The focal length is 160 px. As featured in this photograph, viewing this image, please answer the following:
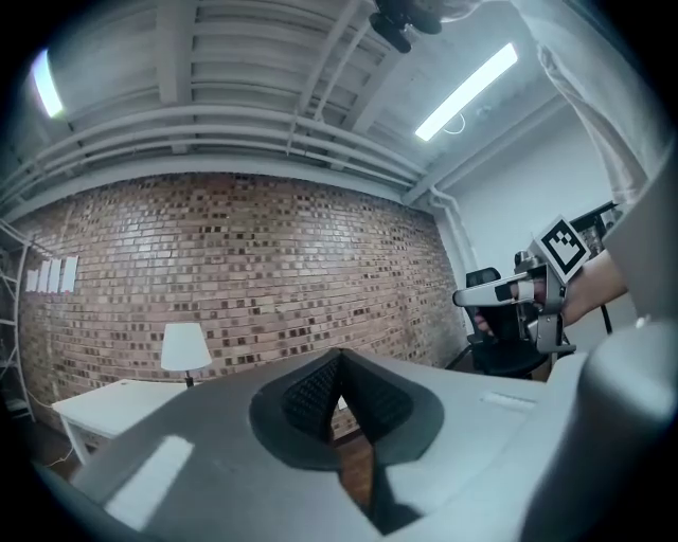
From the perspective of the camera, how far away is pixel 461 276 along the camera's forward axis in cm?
215.4

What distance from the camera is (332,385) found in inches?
3.52

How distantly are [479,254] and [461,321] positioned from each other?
1028 millimetres

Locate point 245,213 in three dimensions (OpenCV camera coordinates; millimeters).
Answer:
(-730, -448, 1116)

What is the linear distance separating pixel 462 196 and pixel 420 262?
1375 millimetres

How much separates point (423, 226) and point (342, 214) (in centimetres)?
142.3

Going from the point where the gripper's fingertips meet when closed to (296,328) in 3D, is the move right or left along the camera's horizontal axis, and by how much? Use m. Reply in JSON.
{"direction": "left", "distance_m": 0.297}

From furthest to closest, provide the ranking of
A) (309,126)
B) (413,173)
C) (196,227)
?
(413,173) > (309,126) > (196,227)

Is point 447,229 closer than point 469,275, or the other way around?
point 469,275

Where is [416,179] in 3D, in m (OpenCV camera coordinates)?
(1.064, -1.228, 1.860)

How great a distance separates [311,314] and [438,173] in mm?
2263

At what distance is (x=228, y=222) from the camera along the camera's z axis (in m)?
1.03

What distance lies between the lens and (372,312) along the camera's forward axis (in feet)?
4.45

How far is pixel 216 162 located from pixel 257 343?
5.287 ft

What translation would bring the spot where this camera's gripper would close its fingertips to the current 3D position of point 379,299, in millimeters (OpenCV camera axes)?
(378, 216, 1328)

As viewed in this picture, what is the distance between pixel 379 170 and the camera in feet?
6.17

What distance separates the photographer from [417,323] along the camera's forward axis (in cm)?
157.0

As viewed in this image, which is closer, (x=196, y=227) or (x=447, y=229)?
(x=196, y=227)

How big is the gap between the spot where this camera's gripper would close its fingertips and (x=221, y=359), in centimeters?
110.1

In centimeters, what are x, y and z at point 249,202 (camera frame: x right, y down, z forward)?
(-72.4, -55.3, 115.4)

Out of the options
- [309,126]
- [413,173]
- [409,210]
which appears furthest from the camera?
[409,210]

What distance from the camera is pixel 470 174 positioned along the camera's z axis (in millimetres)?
1811

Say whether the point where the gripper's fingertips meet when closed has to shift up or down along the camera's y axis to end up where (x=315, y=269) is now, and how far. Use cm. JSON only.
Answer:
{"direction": "up", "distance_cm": 5.8}

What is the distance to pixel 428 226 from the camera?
2.30m

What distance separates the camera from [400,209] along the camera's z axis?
2.07 m

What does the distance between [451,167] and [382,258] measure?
4.999 ft

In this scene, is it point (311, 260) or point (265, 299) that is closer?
point (265, 299)
